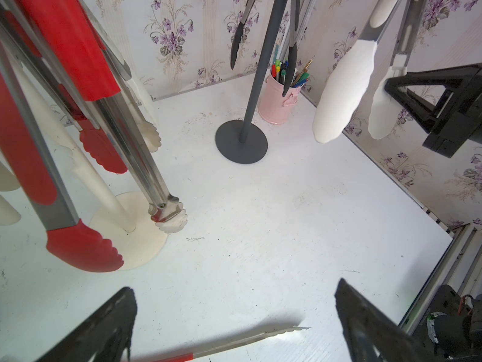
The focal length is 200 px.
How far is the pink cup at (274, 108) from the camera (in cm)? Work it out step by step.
Actual size ≈ 10.4 cm
Opposite edges: (270, 123), (283, 85)
Size in the image = √((283 - 270)² + (123 - 85)²) = 40 px
Depth = focal length × actual size / size in the image = 200 × 10.4 / 40 = 52.0 cm
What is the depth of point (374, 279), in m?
0.42
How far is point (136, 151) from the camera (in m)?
0.17
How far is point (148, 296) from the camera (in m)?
0.34
